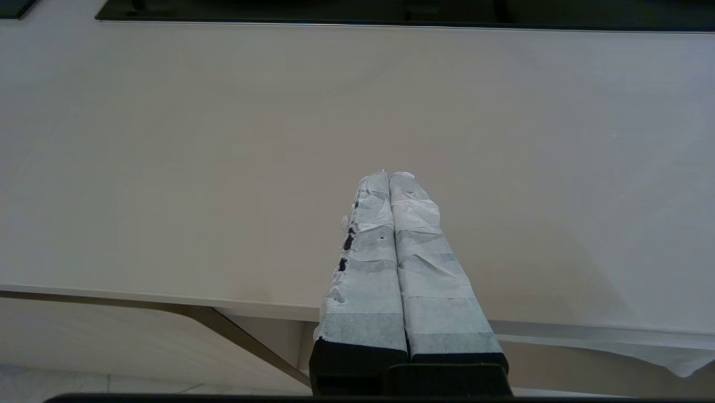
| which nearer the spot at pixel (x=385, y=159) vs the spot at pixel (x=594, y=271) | spot at pixel (x=594, y=271) |
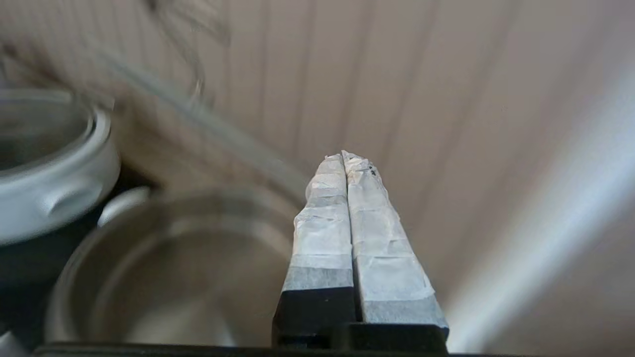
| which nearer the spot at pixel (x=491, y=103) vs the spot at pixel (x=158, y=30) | spot at pixel (x=491, y=103) |
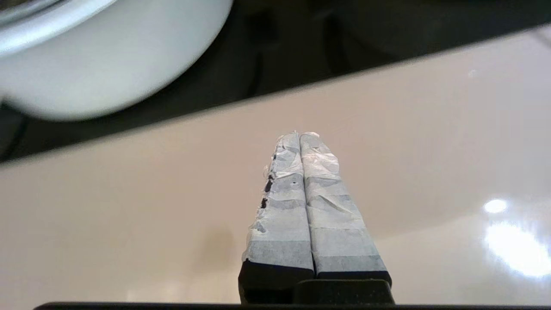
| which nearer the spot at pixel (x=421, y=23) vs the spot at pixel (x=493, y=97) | spot at pixel (x=493, y=97) |
